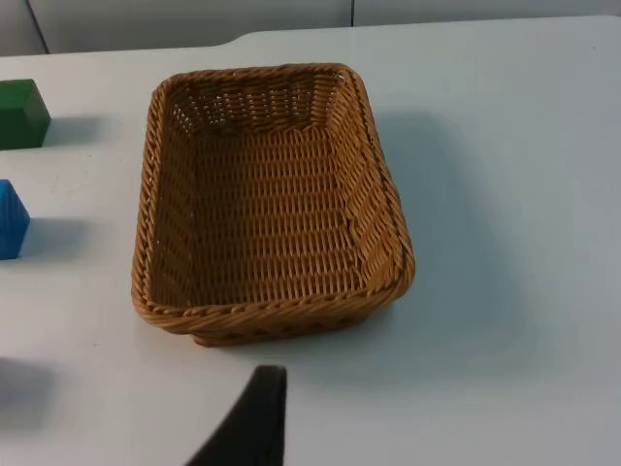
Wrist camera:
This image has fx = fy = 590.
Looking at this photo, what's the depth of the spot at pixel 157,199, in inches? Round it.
Maybe 18 in.

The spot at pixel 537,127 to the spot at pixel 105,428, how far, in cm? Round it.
Around 49 cm, point to point.

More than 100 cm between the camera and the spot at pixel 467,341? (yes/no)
no

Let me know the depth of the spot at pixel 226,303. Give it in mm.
I'd say 468 mm.

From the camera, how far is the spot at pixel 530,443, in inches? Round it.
Roughly 15 in.

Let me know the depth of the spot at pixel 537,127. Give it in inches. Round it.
Somewhere near 24 in.

